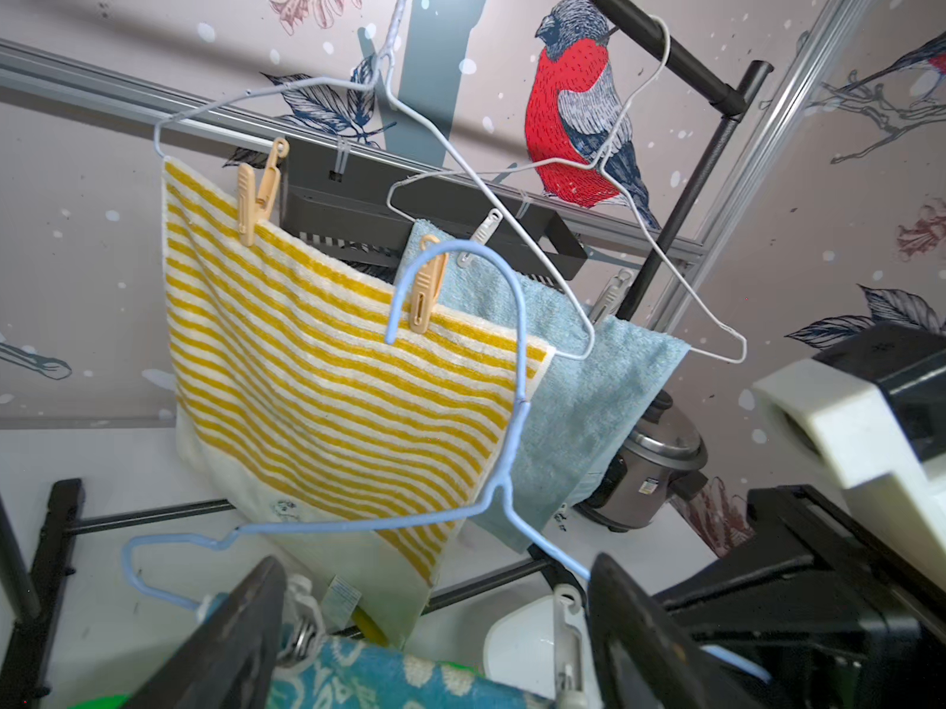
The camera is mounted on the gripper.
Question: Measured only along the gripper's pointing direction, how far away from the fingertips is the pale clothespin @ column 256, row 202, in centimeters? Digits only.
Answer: 26.0

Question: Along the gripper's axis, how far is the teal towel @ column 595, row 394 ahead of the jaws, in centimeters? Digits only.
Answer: 31.0

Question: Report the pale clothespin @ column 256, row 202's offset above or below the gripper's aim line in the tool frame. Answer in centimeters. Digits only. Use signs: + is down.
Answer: -4.2

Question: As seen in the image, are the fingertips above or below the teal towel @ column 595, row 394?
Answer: below

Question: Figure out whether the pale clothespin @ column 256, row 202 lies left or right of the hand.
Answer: left

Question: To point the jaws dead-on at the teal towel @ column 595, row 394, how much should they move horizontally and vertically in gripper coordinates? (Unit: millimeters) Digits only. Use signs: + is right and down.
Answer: +180, +156

